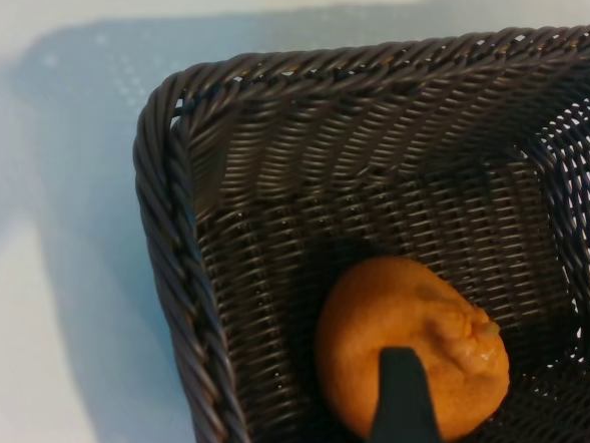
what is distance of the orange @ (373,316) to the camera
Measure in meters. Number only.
0.119
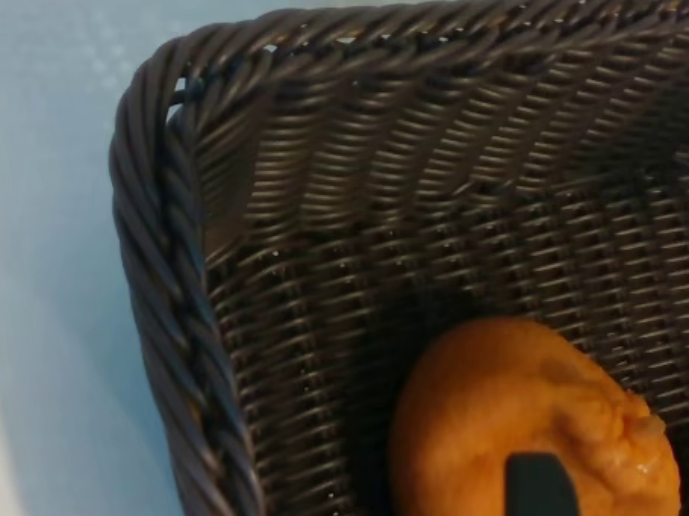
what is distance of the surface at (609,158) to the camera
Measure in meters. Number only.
0.147
